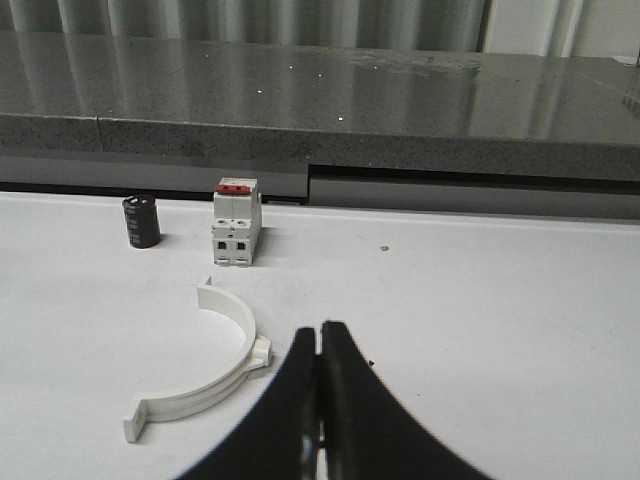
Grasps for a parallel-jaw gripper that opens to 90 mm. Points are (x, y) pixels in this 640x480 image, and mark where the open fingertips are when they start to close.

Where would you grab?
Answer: [[229, 355], [285, 361]]

